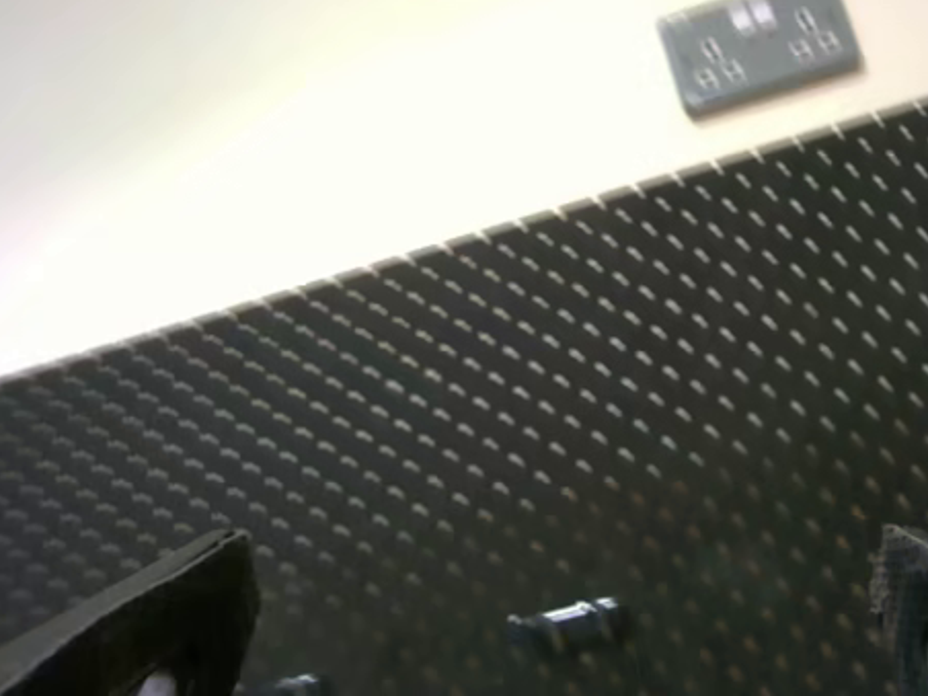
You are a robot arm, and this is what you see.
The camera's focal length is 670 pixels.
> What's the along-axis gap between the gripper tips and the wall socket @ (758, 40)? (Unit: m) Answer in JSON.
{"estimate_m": 0.417}
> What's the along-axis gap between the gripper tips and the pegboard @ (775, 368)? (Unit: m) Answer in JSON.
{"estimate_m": 0.271}
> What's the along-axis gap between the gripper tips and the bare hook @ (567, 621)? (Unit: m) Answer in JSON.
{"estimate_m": 0.186}
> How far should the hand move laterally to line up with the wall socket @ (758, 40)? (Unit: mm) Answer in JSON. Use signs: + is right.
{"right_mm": 122}
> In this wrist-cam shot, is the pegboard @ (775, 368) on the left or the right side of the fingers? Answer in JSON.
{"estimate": "right"}
